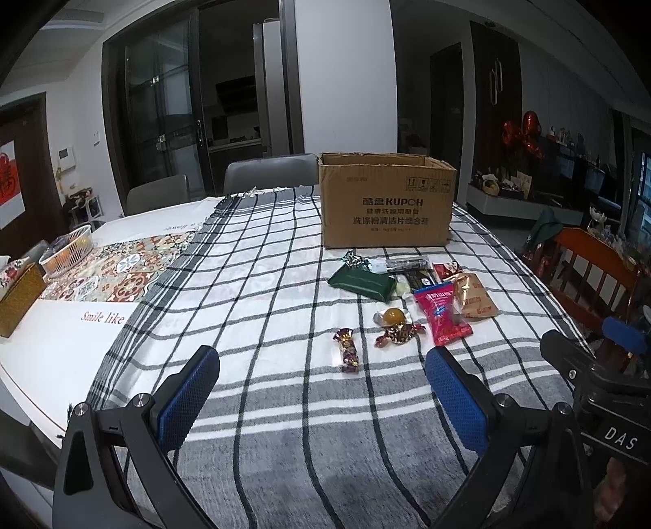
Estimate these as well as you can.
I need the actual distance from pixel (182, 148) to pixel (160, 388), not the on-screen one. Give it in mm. 1963mm
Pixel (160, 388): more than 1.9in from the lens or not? Yes
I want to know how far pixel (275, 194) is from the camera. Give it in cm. 78.1cm
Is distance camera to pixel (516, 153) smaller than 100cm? No
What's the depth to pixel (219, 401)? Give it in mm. 216mm
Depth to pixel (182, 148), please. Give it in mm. 1457mm
